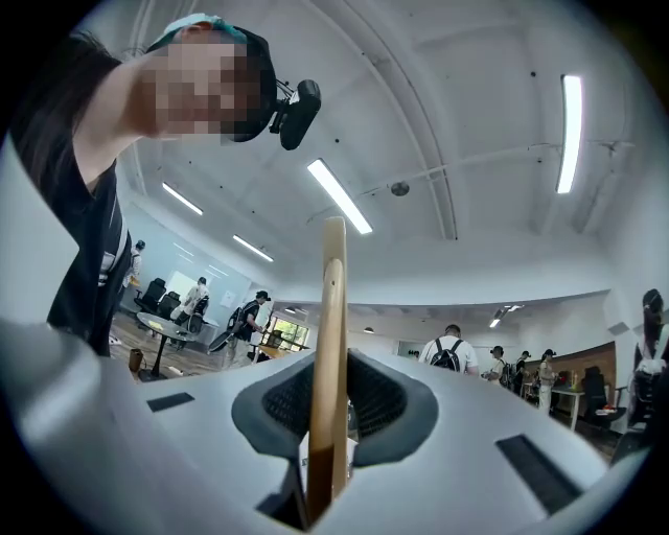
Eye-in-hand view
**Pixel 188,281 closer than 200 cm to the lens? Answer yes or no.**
No.

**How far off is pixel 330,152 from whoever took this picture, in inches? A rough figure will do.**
Roughly 93 in from the viewpoint.

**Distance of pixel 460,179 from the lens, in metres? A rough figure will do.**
The camera is 1.85 m from pixel 460,179.

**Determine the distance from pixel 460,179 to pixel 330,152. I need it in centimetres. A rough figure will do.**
They're about 216 cm apart.

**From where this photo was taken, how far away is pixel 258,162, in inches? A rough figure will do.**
It's 112 in away.

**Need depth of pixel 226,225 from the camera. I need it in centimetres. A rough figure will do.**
The camera is 489 cm from pixel 226,225.

